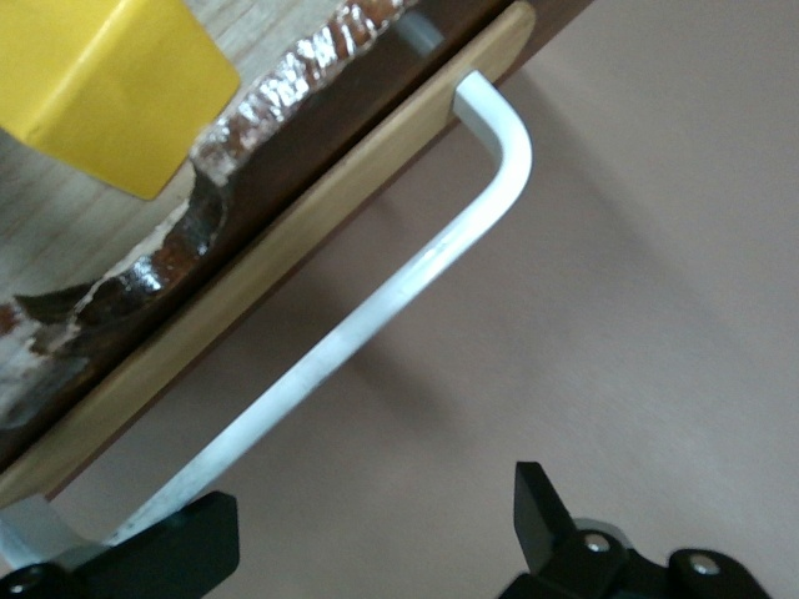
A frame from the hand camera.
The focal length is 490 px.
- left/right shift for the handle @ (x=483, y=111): 3.3 cm to the right
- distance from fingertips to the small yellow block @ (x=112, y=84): 15.9 cm
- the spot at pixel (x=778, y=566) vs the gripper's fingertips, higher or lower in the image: lower
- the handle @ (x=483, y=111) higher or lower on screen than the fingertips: higher
